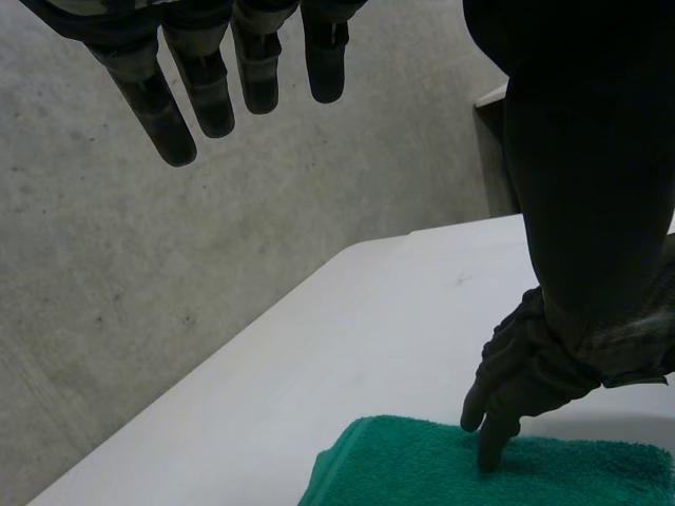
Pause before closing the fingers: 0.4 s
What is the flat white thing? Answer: A tabletop.
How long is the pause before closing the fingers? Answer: The pause is 0.4 s.
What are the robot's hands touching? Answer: One black hand is touching a green towel, and the other isn't touching anything in view.
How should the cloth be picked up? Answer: Pinch an edge and lift gently.
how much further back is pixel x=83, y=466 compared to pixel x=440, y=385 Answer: Seen from the camera, pixel x=83, y=466 lies further off than pixel x=440, y=385 by about 0.139 meters.
